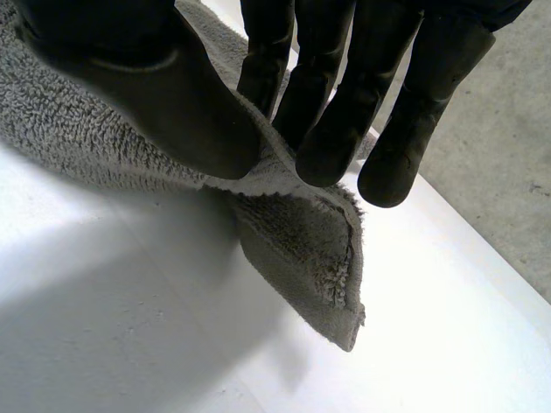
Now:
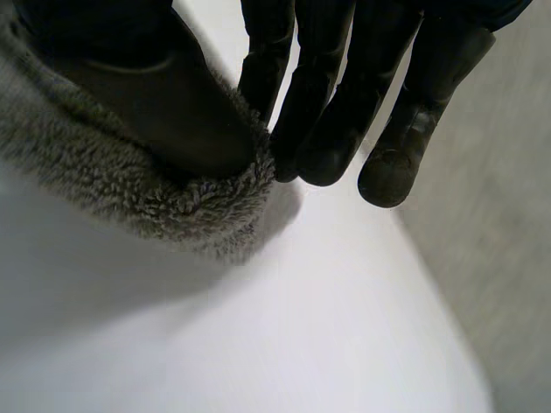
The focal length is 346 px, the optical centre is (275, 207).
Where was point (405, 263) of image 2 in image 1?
[454, 227]
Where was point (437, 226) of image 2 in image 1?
[478, 180]
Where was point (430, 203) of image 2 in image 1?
[464, 159]
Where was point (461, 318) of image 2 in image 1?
[535, 272]
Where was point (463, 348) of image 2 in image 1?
[548, 305]
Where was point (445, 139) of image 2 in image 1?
[460, 89]
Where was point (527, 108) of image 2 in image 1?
[542, 27]
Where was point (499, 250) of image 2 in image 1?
out of view
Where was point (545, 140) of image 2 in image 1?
out of view
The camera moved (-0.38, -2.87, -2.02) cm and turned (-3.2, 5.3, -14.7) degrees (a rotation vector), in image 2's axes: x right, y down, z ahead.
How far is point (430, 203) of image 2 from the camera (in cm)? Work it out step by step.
In image 1: (464, 159)
Lens distortion: small
With the camera's turn undone = (464, 159) rotated by (3.2, -5.3, 14.7) degrees = (434, 186)
Shift in y = 186 - 203 = -17 px
Pixels from centre = 186 - 207 = -21 px
Depth = (focal length × move down - pixels from centre × move ahead) / shift = (346 × (-2.87) - (-21) × (-2.02)) / (-17) = (-993.02 - 42.42) / (-17) = -1035.44 / (-17) = 60.9 cm
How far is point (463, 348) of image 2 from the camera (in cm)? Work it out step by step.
In image 1: (548, 305)
Lens distortion: small
With the camera's turn undone = (548, 305) rotated by (3.2, -5.3, 14.7) degrees = (468, 336)
Shift in y = 336 - 348 = -12 px
Pixels from centre = 336 - 207 = 129 px
Depth = (focal length × move down - pixels from centre × move ahead) / shift = (346 × (-2.87) - 129 × (-2.02)) / (-12) = (-993.02 - (-260.58)) / (-12) = -732.44 / (-12) = 61.0 cm
